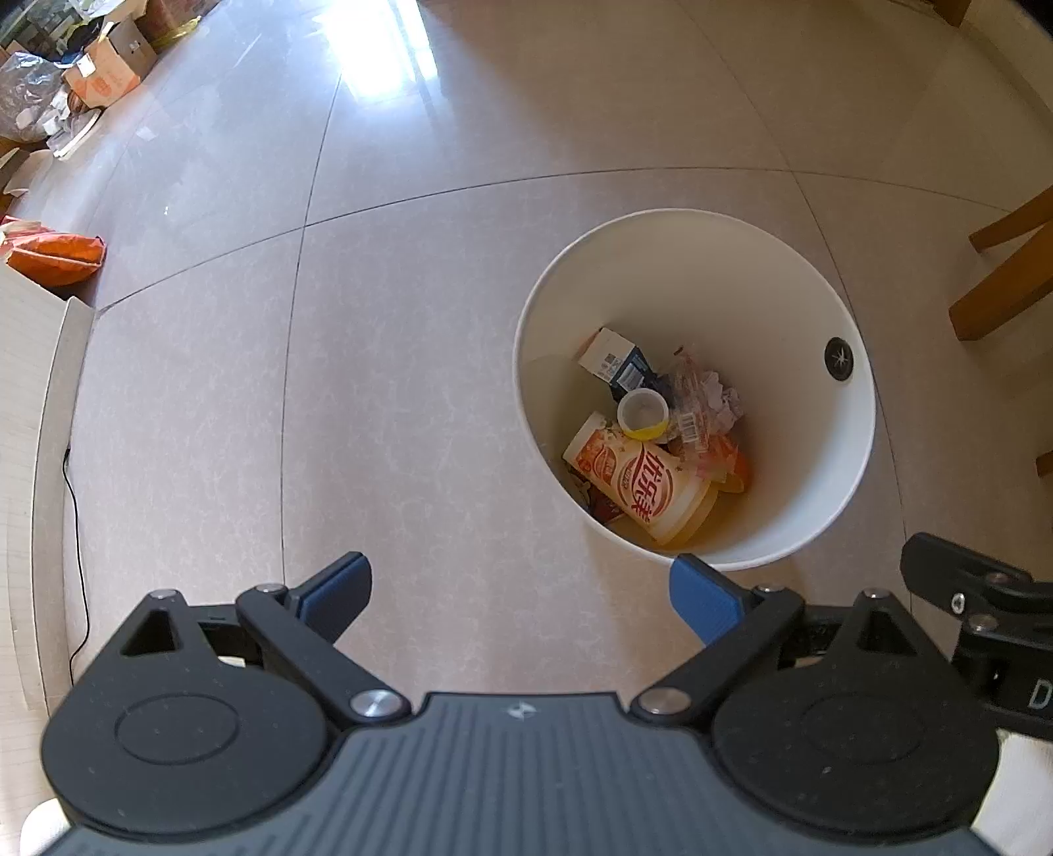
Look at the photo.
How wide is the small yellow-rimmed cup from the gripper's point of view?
0.048 meters
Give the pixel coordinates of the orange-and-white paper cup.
<638, 487>
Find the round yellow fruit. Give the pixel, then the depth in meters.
I can't tell, because I don't see any round yellow fruit.
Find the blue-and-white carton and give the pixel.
<611, 355>
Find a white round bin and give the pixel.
<777, 263>
